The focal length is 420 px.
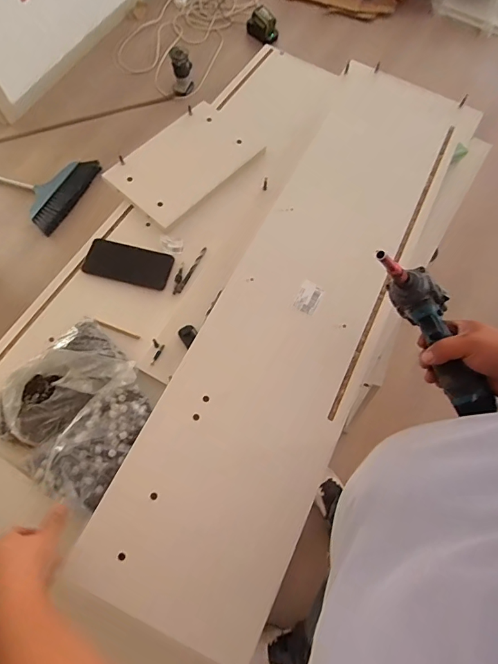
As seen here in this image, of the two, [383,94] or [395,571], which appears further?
[383,94]

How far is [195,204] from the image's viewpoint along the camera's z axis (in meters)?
0.851

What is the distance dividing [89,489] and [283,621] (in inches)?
37.04

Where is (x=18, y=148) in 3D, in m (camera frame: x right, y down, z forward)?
(-0.979, -0.782, 1.781)

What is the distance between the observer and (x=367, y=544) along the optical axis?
356 mm

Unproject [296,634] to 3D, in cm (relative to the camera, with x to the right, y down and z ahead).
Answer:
(13.7, 86.2, 119.4)

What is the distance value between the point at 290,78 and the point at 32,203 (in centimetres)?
119.4

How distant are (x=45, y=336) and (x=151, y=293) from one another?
20.6 centimetres

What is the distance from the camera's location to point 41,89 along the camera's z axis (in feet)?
6.498

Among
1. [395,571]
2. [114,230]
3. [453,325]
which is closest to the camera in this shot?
[395,571]

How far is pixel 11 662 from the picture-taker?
0.375 metres

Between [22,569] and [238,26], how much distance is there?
8.480 ft

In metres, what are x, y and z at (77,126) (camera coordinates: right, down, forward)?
(-0.729, -0.875, 1.780)

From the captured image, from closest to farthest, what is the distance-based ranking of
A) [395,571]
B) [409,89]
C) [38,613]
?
[395,571] < [38,613] < [409,89]

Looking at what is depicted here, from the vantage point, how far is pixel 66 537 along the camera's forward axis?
1.923 feet

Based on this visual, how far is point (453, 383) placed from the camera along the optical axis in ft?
1.744

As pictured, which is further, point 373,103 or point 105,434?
point 373,103

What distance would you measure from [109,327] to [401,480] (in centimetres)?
54.7

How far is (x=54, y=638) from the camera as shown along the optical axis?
0.388 meters

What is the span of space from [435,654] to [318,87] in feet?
3.737

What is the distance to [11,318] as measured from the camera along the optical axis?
1.623m

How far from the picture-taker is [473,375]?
1.723 feet

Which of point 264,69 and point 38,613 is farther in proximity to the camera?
point 264,69
